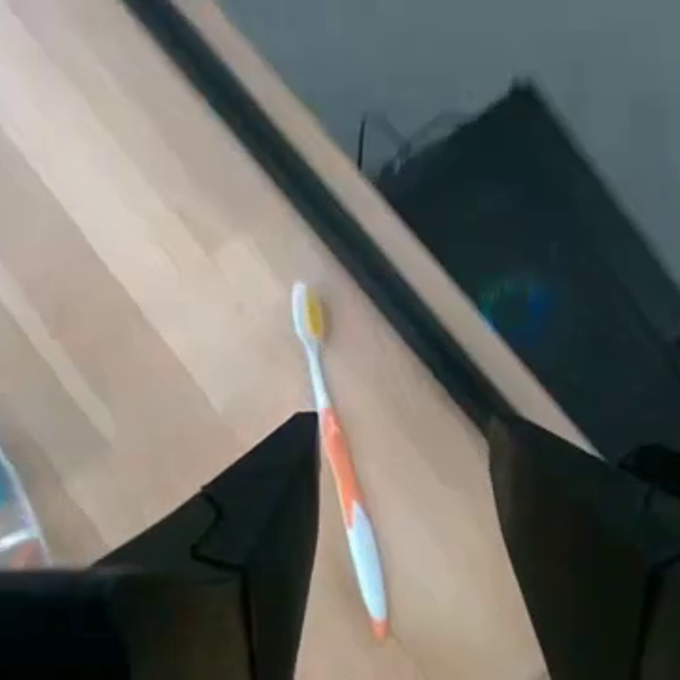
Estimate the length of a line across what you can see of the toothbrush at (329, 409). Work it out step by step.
Real size ≈ 19.0 cm
Edge pixels: (300, 281), (381, 639)
Apparent size = √((381 - 300)² + (639 - 281)²) = 367 px
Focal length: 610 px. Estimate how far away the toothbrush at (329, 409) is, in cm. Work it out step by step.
Distance = focal length × real size / apparent size = 610 × 19.0 / 367 = 31.6 cm
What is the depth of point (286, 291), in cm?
32.8
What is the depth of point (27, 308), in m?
0.343
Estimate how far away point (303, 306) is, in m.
0.325
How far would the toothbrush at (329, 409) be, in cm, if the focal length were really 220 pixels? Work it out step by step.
Distance = focal length × real size / apparent size = 220 × 19.0 / 367 = 11.4 cm
